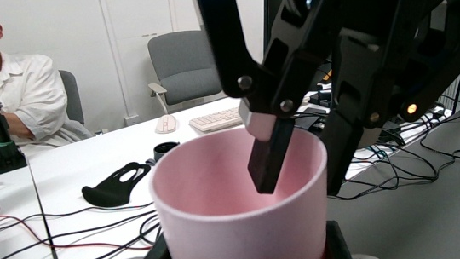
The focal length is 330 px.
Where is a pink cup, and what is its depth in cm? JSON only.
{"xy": [247, 247], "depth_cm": 10.0}
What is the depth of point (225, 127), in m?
1.073
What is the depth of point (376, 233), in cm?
63.0
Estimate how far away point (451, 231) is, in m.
0.630
